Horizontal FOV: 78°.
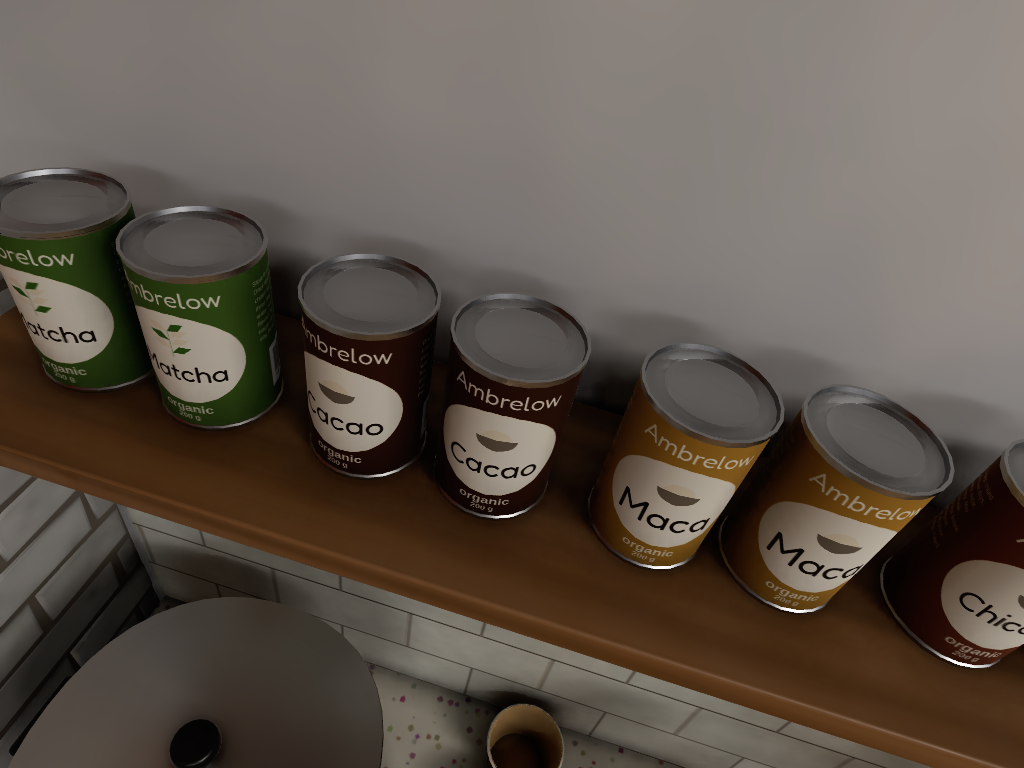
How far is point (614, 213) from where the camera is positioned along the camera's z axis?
1.399 ft

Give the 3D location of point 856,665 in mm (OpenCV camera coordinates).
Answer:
(216, 176, 394)

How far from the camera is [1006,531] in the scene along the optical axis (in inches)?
13.77

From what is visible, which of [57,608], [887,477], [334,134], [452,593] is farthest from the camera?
[57,608]

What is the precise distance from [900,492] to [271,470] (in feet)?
1.243

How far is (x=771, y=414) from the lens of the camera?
0.359m

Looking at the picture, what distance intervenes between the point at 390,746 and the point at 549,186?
2.754ft

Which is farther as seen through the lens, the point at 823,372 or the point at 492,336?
the point at 823,372

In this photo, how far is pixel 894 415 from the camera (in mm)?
377

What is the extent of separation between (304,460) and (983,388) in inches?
18.84

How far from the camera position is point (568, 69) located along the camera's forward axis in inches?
14.80

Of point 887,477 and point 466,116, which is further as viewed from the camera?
point 466,116

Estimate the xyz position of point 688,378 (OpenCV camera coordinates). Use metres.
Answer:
(0.104, -0.003, 0.371)

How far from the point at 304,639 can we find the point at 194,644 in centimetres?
11.0

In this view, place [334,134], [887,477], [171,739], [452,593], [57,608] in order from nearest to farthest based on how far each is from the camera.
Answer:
[887,477], [452,593], [334,134], [171,739], [57,608]

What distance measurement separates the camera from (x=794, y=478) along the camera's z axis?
0.364 m

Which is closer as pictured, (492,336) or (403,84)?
(492,336)

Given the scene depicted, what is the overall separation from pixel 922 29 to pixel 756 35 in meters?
0.080

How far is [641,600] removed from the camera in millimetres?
402

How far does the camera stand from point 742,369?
38.6cm

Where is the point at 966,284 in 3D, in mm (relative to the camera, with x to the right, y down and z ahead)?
(288, -63, 400)

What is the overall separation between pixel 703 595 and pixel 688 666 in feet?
0.169

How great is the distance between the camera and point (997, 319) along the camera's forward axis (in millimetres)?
409
